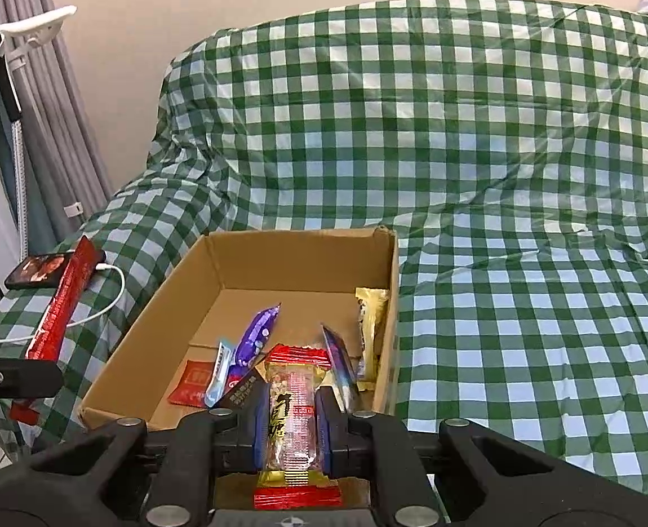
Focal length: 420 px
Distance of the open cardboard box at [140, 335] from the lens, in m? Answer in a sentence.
From where the picture was taken, the open cardboard box at [140, 335] is about 0.448 meters away.
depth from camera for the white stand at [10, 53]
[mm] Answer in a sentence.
From the viewpoint of this photo, the white stand at [10, 53] is 651 millimeters away.
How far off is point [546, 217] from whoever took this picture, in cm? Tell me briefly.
Point [546, 217] has a depth from the camera of 73.6 centimeters.
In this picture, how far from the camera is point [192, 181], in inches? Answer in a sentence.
Seen from the camera, point [192, 181] lies at a depth of 31.2 inches.
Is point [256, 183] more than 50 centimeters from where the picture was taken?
Yes.
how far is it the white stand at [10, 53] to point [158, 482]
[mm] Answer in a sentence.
Going straight from the white stand at [10, 53] to point [158, 482] covers 1015 millimeters.
